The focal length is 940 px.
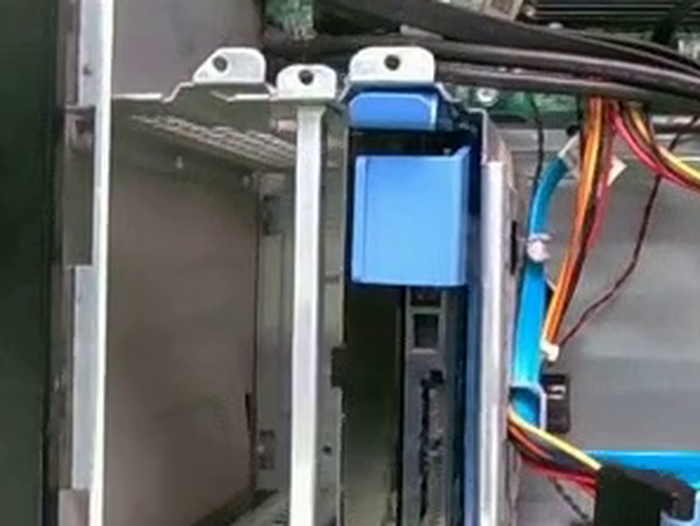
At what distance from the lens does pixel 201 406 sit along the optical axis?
0.983 feet

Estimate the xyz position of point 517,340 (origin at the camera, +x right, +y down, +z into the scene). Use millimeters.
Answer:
(47, 22, 257)

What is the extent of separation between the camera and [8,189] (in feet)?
0.631

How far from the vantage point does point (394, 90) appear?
19.0 cm

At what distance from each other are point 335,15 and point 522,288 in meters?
0.099

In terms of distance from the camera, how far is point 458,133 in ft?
0.647

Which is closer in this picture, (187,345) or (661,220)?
(187,345)

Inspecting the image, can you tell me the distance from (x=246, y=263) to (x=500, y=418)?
0.535 ft

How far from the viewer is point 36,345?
190mm

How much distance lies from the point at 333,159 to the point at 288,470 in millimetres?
181

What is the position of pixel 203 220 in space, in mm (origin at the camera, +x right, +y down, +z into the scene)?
(-45, -13, 307)

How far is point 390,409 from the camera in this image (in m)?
0.192

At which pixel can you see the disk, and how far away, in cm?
(420, 430), 19.3 cm

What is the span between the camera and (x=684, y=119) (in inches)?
12.46

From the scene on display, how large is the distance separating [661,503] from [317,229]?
0.095 metres

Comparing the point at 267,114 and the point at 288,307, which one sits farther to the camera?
the point at 288,307

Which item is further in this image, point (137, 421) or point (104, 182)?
point (137, 421)

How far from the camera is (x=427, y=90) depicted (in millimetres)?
190
